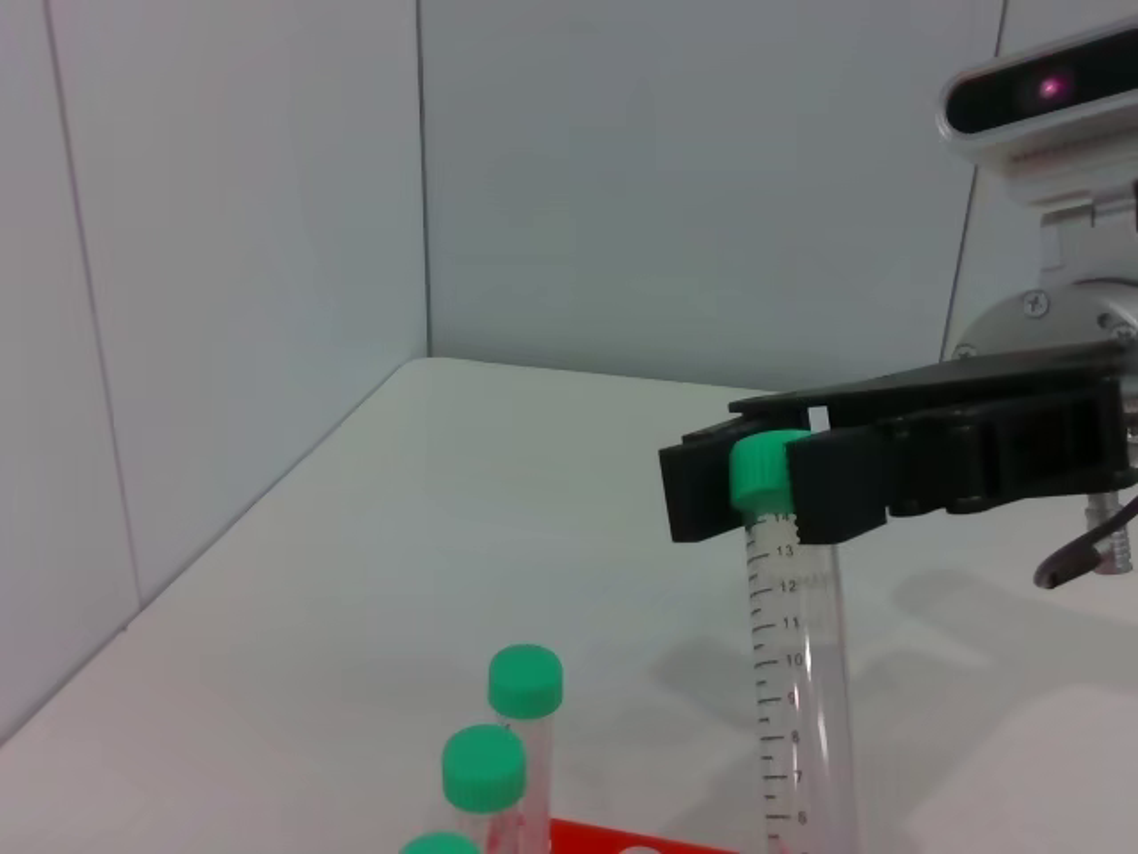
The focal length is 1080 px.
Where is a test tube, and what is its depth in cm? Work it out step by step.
Location: (484, 757)
Edge pixels: (443, 789), (523, 789)
Span in the image = 523 - 443 = 80 px
True span ≈ 1.9 cm
Distance from the camera = focal length · true span / span in the image = 1080 · 1.9 / 80 = 25.6 cm
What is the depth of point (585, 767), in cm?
42.6
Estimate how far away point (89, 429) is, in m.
0.457
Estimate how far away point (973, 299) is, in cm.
72.8
